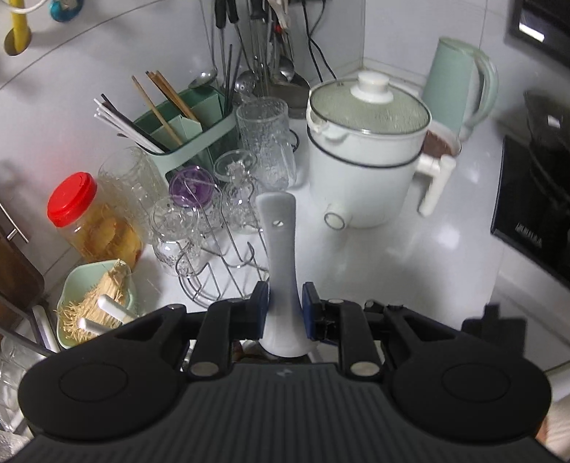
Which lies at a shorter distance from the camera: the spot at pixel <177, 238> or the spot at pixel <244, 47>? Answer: the spot at pixel <177, 238>
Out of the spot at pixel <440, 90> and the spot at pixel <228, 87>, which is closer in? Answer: the spot at pixel <228, 87>
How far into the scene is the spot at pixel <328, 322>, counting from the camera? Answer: approx. 10.5 centimetres
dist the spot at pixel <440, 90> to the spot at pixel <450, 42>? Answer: approx. 12.6 centimetres
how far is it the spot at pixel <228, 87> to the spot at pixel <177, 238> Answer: approx. 27.1 centimetres
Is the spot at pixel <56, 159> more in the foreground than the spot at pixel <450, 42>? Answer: yes
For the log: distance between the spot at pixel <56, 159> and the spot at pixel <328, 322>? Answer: approx. 44.2 centimetres
